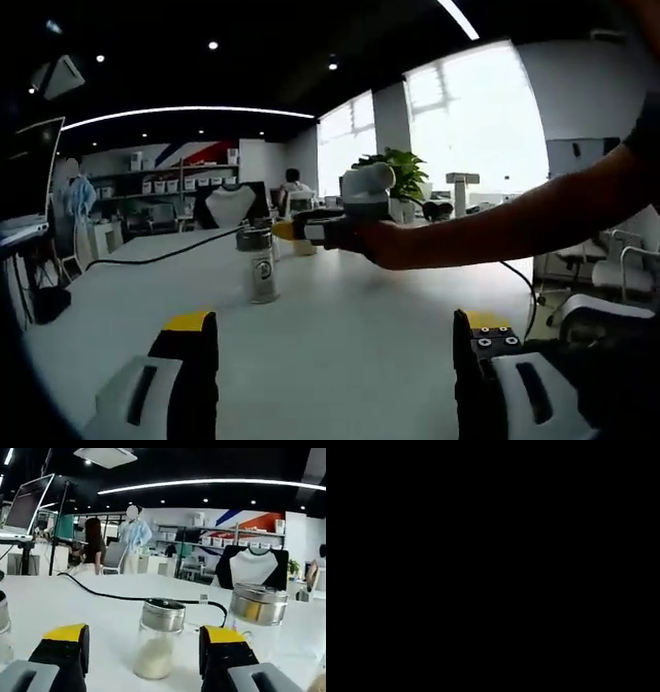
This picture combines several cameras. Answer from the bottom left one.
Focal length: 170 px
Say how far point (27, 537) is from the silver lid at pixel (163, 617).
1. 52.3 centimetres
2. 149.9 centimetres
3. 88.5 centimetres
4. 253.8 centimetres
1. 52.3 centimetres
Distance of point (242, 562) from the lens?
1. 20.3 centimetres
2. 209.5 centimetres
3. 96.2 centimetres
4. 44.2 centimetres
3. 96.2 centimetres
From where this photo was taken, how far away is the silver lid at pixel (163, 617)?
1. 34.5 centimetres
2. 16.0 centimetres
2. 16.0 centimetres
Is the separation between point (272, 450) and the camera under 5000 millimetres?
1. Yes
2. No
1. Yes
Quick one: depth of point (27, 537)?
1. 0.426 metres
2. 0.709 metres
1. 0.426 metres
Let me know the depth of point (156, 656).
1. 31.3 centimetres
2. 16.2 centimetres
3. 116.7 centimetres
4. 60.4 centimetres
2. 16.2 centimetres
